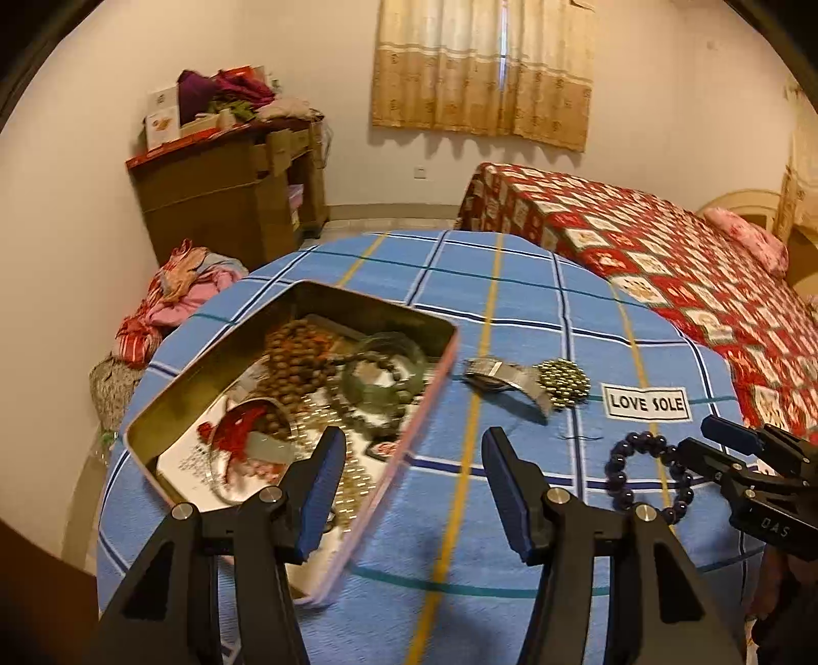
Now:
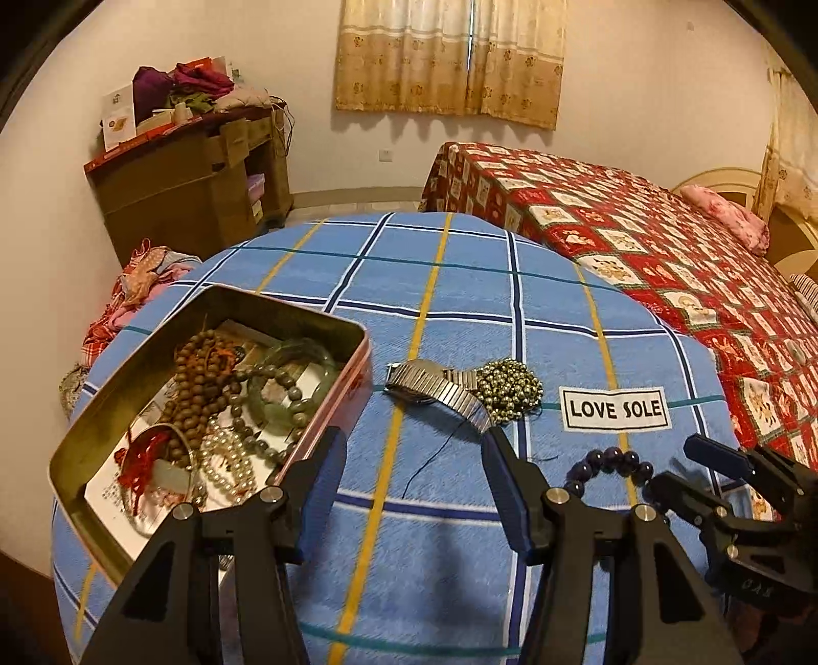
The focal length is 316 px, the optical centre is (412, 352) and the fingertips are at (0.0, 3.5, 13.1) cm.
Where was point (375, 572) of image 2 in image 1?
[466, 526]
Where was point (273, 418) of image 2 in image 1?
[371, 397]
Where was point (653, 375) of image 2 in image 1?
[676, 378]
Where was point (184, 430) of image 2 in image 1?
[285, 405]
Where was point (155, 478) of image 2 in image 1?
[247, 449]
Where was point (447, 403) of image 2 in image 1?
[520, 389]
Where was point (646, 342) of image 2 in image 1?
[671, 351]
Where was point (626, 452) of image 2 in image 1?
[656, 436]
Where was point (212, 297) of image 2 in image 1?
[300, 291]
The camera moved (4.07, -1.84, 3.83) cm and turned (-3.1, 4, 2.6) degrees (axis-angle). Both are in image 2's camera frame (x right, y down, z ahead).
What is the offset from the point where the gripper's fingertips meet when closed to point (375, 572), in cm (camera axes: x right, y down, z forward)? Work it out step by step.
Same point in image 1: (466, 526)
Lens distortion: too large to triangulate
Estimated depth ≈ 12.5 cm
Right of the camera ≈ -1.8 cm
Down from the camera ≈ 10.6 cm
Offset = (right, down, depth) − fingertips = (-1.8, 10.6, 12.5) − (0.0, 3.5, 13.1) = (-1.8, 7.1, -0.6) cm
Between the fingers? no
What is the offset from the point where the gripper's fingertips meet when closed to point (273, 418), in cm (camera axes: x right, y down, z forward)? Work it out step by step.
Same point in image 1: (371, 397)
Lens distortion: too large to triangulate
Estimated depth ≈ 16.9 cm
Right of the camera ≈ -8.1 cm
Down from the camera ≈ 3.8 cm
Offset = (right, down, depth) − fingertips = (-8.1, 3.8, 16.9) − (0.0, 3.5, 13.1) = (-8.1, 0.3, 3.8) cm
Between the fingers? no
